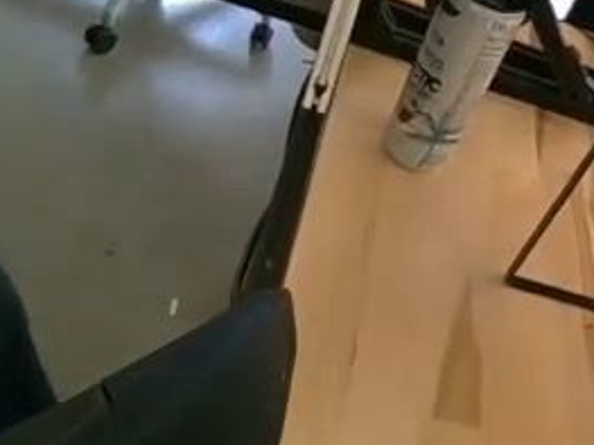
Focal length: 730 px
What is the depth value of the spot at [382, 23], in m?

0.65 metres

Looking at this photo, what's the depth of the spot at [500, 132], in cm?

63 centimetres

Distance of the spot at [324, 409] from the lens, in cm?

42 centimetres

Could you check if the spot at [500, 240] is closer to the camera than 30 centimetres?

nope

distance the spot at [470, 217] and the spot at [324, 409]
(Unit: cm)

20 centimetres

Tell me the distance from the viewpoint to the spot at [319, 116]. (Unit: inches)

23 inches

